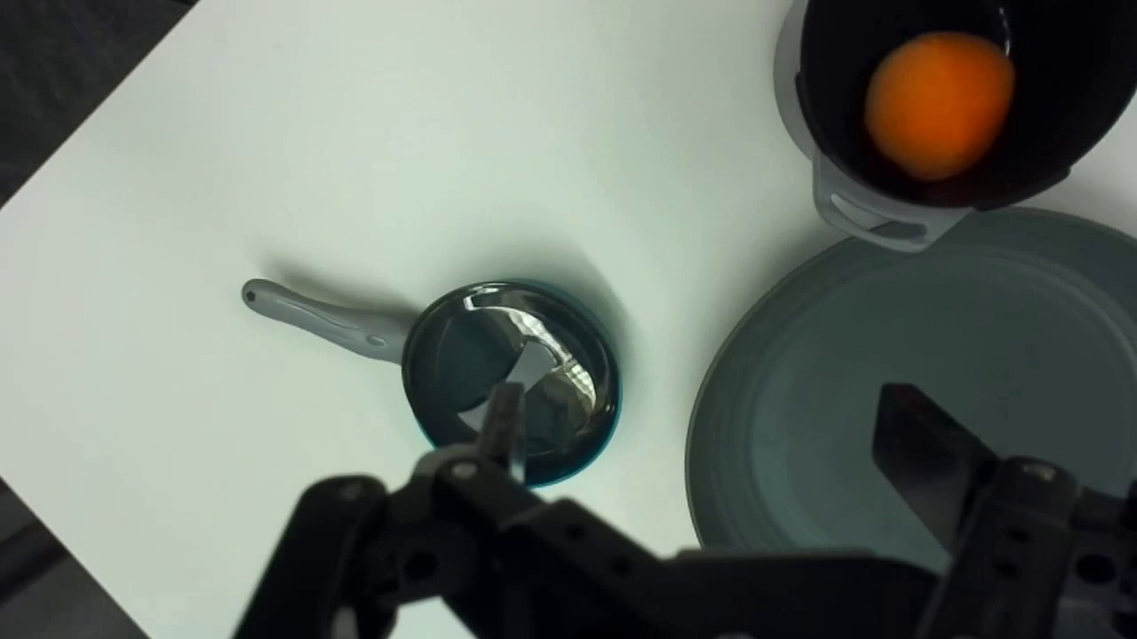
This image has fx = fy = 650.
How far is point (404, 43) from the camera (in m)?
0.33
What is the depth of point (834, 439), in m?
0.35
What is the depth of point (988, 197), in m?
0.24
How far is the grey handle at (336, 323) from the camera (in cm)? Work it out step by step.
Real span ≈ 9.0 cm
Endpoints: (243, 296), (404, 344)
Apparent span = √((404 - 243)² + (344 - 296)²) = 168 px
Distance = focal length · real span / apparent span = 650 · 9.0 / 168 = 34.8 cm
